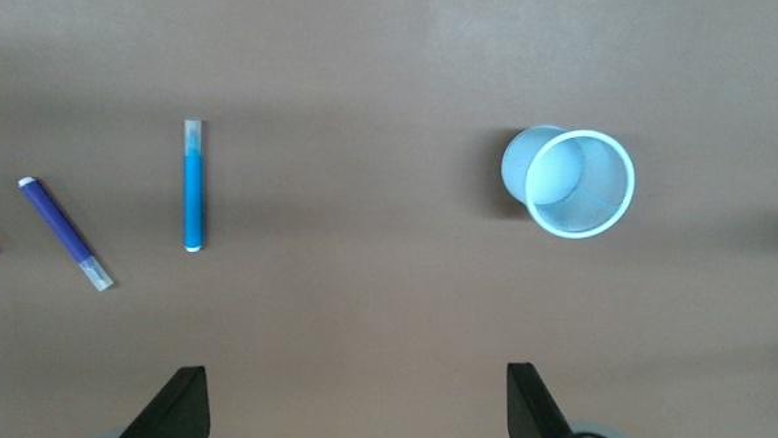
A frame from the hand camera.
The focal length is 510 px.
(1) Is the blue cup at (573,179) within 24 inches of the gripper's fingertips in a straight line?
Solution: yes
(2) Relative to the blue marker at (194,189), tell me if the blue cup at (573,179) is right or left in the image.
Solution: right
(3) Is a 30 inches forward movement of the gripper going to overshoot the blue marker at (194,189) with the fingertips?
Solution: yes
